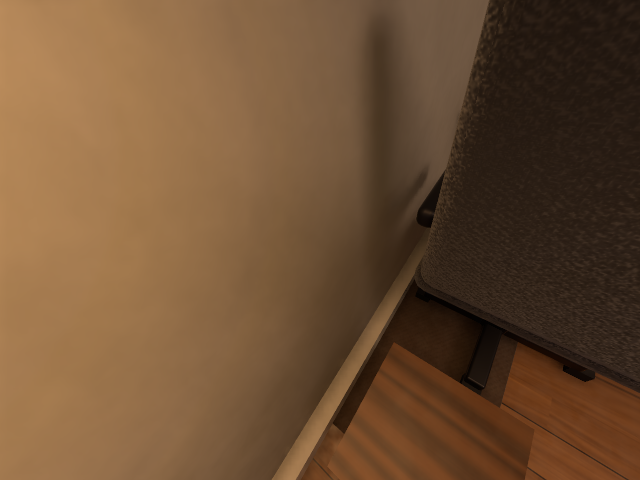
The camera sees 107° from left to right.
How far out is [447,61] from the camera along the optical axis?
0.593 meters

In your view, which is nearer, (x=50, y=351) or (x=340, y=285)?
(x=50, y=351)

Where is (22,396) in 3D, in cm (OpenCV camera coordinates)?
(-21.4, 11.3, 17.2)

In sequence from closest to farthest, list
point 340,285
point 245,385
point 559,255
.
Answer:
point 559,255 < point 245,385 < point 340,285

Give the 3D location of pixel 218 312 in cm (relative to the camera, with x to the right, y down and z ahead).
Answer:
(-12.5, 8.9, 29.5)

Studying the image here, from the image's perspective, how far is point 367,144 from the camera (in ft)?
1.418

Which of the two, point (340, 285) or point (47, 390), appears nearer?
point (47, 390)

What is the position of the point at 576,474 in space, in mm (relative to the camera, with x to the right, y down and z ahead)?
(752, 687, 701)

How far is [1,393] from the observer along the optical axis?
0.534 feet

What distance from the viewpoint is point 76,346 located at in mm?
188

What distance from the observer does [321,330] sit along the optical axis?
0.599 m

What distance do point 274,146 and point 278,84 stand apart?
0.195 feet

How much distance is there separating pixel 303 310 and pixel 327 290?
0.266 feet

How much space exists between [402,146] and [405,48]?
0.196 m

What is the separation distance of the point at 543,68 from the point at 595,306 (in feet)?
1.077

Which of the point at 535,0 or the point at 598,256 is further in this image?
the point at 598,256

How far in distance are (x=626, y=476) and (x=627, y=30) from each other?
1170 millimetres

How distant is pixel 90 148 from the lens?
0.500ft

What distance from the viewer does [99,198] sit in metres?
0.165

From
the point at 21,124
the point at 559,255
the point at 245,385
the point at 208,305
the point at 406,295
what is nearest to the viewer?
the point at 21,124

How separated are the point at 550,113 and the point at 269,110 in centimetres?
27.2

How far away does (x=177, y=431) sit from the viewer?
317 millimetres

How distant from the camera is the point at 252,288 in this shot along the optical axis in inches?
12.95
